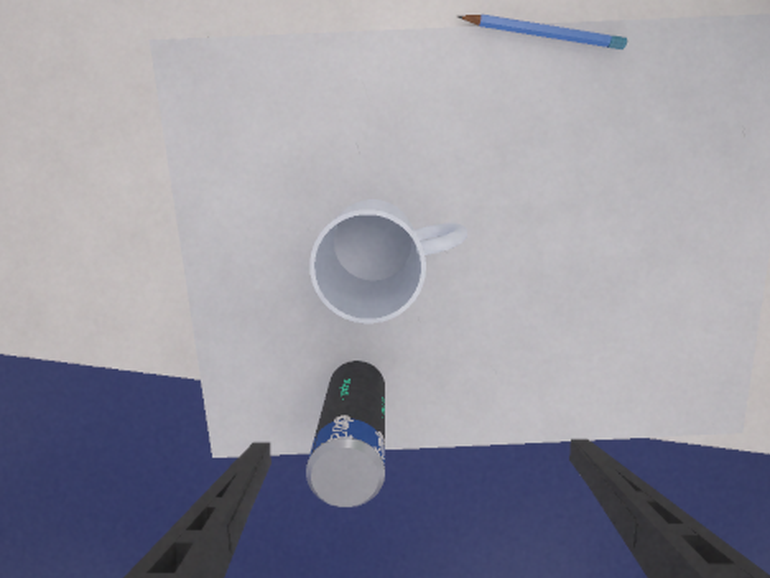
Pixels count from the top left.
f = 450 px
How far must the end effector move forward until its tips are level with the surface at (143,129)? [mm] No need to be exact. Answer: 278 millimeters
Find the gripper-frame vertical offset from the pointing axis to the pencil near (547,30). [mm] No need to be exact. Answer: 202 millimeters up
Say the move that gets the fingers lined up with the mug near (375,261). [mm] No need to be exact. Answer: 17 millimeters left and 17 millimeters up
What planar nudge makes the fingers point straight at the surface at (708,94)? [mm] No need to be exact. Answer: 261 millimeters right and 157 millimeters up
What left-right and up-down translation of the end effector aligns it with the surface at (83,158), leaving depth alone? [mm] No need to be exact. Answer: 264 millimeters left and 105 millimeters up
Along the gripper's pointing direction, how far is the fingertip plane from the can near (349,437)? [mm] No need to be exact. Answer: 163 millimeters
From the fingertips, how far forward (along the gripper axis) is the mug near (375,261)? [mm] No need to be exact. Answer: 280 millimeters
